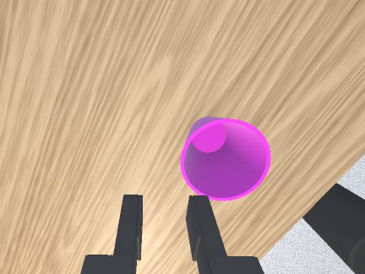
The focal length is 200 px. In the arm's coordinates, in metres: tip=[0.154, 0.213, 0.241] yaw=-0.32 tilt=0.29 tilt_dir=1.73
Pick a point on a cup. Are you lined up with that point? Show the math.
Cup: at (224, 158)
Going straight down, the gripper lands at: (173, 147)
Offset right in the image ≈ 0.060 m
Offset up in the image ≈ -0.001 m
Image right, in the arm's axes = (cos(yaw), sin(yaw)) = (cos(-0.32), sin(-0.32)) = (0.949, -0.315)
Image up, in the arm's axes = (-sin(yaw), cos(yaw)) = (0.315, 0.949)
Move = offset right * image right + offset up * image up = 0.060 * (0.949, -0.315) + (-0.001) * (0.315, 0.949) = (0.057, -0.020) m
New position = tip + move = (0.154, 0.213) + (0.057, -0.020) = (0.211, 0.193) m
Length of the move = sqrt(0.057^2 + (-0.020)^2) = 0.060 m
Lined up (within 0.02 m)? 0.060 >= 0.02, so no
